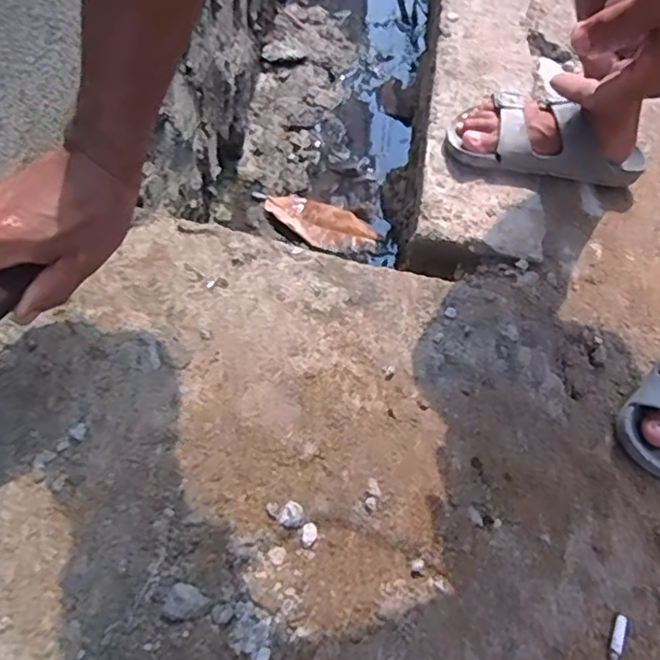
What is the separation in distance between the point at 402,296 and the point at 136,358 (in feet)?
0.749

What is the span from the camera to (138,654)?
44.0 cm

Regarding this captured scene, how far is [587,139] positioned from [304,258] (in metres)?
0.352

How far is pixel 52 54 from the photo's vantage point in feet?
1.868

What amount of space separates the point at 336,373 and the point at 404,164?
2.387 ft

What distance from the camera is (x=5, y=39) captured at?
51.2 cm

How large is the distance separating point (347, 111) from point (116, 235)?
914 millimetres

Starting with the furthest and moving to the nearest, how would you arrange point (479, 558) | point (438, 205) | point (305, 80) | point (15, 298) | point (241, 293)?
1. point (305, 80)
2. point (438, 205)
3. point (241, 293)
4. point (479, 558)
5. point (15, 298)

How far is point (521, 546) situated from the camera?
498 millimetres

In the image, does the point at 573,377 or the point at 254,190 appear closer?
the point at 573,377

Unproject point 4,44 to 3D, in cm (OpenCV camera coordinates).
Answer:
(-24.5, -22.1, 51.2)

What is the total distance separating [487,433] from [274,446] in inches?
6.95

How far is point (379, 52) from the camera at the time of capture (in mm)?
1334

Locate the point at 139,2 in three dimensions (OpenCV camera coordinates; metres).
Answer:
(-0.109, -0.194, 0.379)

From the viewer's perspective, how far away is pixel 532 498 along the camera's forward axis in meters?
0.522

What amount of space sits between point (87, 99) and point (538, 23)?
2.269 ft

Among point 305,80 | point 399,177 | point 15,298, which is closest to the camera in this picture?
point 15,298

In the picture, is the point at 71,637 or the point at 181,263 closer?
the point at 71,637

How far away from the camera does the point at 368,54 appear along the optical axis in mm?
1332

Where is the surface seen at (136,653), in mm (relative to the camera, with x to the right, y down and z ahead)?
(-115, 198, 441)

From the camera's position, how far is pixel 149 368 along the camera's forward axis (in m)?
0.519

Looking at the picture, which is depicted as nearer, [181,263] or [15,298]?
[15,298]

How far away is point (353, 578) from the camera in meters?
0.470
